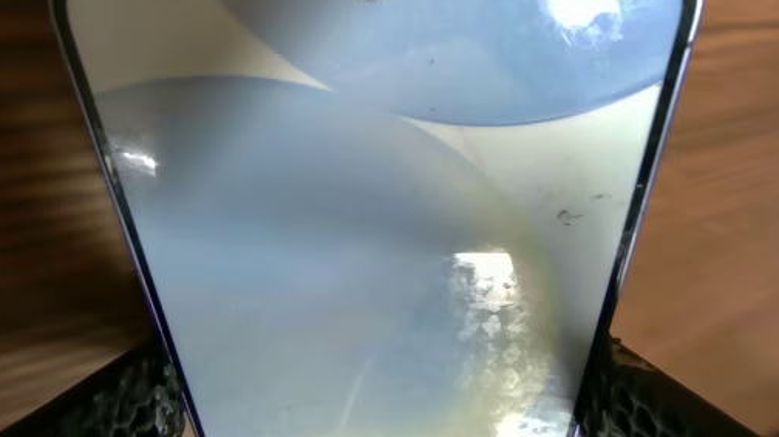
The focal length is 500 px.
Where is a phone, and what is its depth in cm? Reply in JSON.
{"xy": [377, 99], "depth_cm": 6.6}
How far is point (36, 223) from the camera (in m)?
0.078
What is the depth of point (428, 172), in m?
0.072
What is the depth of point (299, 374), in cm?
9.0
